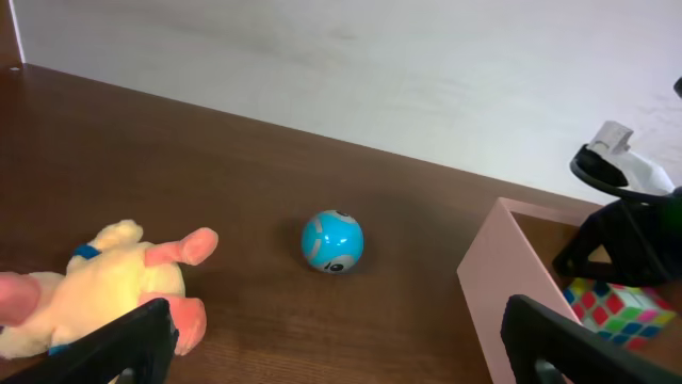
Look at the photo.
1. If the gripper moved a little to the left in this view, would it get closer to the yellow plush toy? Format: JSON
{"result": "yes"}
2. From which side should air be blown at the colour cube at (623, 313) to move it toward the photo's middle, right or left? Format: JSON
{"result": "right"}
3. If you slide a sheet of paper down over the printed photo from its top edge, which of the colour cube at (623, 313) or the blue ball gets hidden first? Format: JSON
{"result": "the blue ball"}
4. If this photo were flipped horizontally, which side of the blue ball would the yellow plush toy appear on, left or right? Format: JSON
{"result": "right"}
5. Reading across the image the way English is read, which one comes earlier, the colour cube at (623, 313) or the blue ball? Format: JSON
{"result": "the blue ball"}
